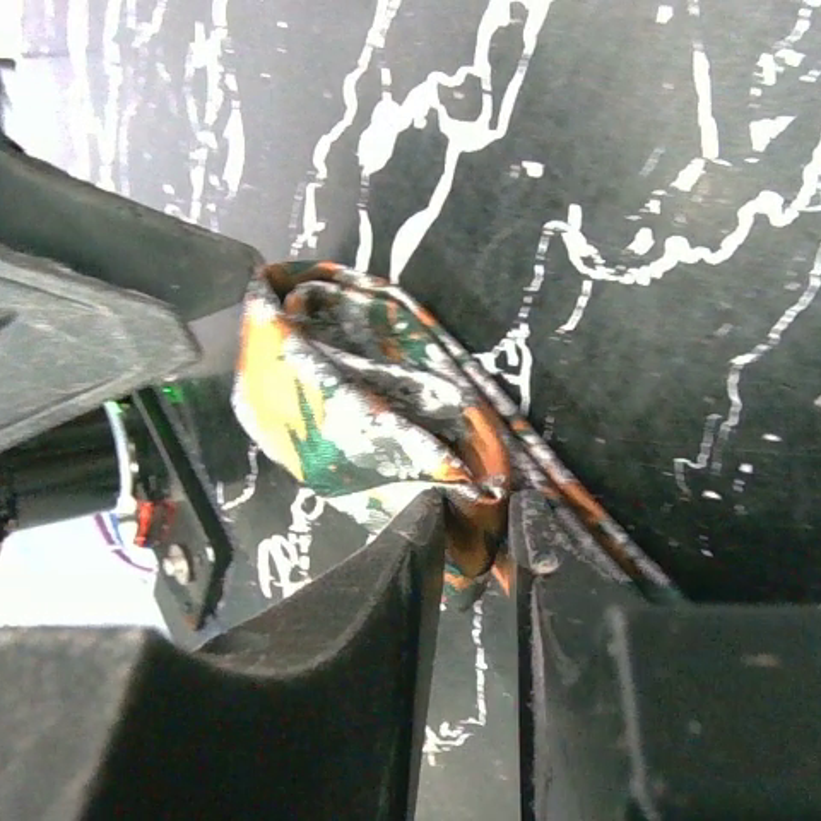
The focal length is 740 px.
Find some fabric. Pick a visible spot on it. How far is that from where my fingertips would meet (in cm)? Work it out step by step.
Where the fingertips would meet: at (471, 506), depth ~ 14.9 cm
Fabric: at (372, 406), depth ~ 15.0 cm
Ahead = object depth - fingertip depth = 15.0 - 14.9 = 0.1 cm
Right of the fingertips ~ -2.0 cm
Down from the fingertips ~ -2.0 cm
Straight-line distance = sqrt(ahead**2 + right**2 + down**2) = sqrt(0.1**2 + (-2.0)**2 + (-2.0)**2) = 2.8 cm
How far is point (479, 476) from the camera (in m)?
0.153
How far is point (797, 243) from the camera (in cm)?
11.8
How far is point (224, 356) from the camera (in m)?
0.284
